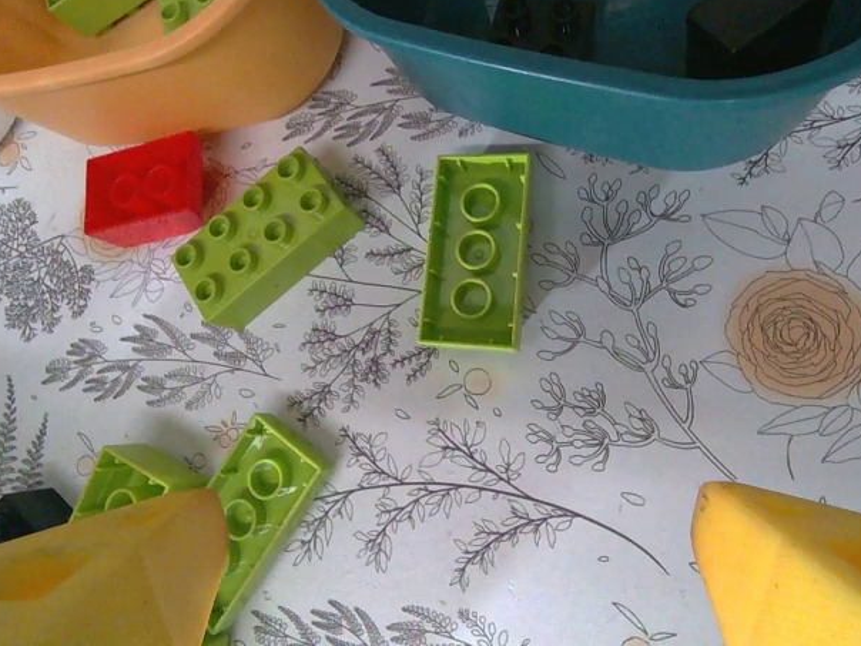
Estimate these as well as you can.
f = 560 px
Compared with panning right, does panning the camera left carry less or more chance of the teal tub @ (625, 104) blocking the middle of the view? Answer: less
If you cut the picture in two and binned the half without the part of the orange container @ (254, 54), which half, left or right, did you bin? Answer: right
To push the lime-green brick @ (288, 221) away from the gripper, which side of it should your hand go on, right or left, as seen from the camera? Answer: right
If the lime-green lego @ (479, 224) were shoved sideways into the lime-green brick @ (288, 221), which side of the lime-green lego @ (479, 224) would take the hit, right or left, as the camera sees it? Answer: left
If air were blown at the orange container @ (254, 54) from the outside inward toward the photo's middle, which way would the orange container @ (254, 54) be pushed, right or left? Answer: right
